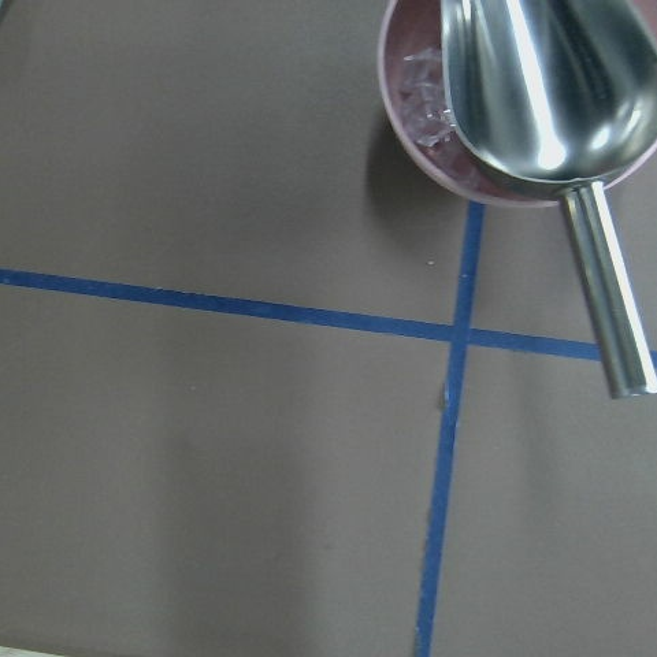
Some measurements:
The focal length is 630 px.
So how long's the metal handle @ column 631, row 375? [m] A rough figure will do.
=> I'd put the metal handle @ column 631, row 375 at 0.09 metres.
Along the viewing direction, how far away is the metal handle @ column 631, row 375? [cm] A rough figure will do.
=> About 26 centimetres.
